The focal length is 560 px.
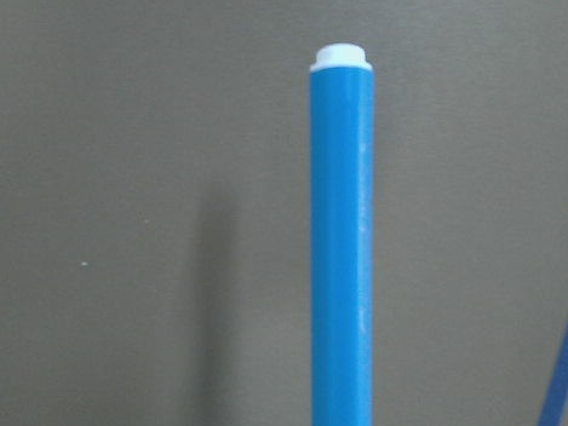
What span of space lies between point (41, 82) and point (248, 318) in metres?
0.124

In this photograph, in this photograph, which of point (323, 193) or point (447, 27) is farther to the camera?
point (447, 27)

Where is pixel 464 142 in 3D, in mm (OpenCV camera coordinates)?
(76, -30, 234)

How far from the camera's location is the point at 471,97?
234 millimetres

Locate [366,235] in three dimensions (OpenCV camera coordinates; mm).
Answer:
(19, 5, 130)

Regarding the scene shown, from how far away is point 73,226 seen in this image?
221mm

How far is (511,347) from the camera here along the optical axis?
0.236 meters

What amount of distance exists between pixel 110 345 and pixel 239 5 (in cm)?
14.6

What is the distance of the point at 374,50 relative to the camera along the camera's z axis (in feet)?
0.756

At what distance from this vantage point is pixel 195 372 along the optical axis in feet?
0.740

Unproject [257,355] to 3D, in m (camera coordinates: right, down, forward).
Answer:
(-0.011, 0.058, 0.228)

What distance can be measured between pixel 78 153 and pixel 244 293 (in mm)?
86

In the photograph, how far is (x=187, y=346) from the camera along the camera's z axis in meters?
0.225

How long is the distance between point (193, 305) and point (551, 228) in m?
0.154

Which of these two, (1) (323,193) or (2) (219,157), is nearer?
(1) (323,193)

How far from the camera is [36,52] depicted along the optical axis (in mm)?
220

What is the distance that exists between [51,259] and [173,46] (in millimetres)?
97

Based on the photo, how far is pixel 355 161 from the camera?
4.95 inches

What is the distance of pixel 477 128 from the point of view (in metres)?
0.234
